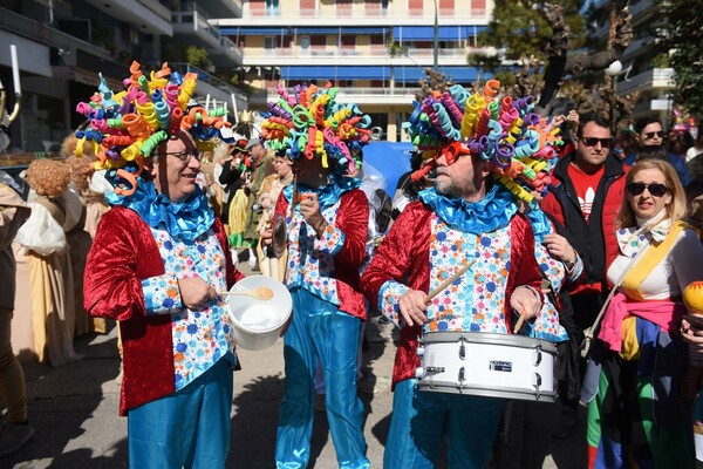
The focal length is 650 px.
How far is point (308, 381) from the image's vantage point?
3.84 m

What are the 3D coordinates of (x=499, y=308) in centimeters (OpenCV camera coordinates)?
(66, 33, 286)

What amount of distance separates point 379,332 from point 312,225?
3788 mm

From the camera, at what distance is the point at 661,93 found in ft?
136

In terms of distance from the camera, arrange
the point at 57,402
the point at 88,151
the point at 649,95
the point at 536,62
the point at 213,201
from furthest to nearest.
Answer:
the point at 649,95
the point at 536,62
the point at 213,201
the point at 88,151
the point at 57,402

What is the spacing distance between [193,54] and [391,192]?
29.8 meters

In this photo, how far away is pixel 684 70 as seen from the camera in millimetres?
10172

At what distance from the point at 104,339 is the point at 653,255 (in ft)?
18.0

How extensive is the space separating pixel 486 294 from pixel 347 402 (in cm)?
129

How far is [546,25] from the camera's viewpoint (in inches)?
848

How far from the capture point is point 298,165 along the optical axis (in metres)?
3.93

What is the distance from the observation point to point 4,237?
374cm

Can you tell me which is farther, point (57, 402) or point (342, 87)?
point (342, 87)

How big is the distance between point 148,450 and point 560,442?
2838 millimetres

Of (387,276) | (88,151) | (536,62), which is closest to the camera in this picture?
(387,276)

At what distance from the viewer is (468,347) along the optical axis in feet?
8.05

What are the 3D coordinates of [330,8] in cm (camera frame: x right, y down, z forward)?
(-174, -1919, 5494)

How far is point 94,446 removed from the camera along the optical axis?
14.2 ft

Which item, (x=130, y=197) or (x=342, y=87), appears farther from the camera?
(x=342, y=87)

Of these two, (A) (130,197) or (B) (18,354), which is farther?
(B) (18,354)

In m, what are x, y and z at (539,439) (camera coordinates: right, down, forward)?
(1.02, 1.11, 3.49)

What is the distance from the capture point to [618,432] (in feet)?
11.2

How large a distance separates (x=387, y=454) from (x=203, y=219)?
1382mm
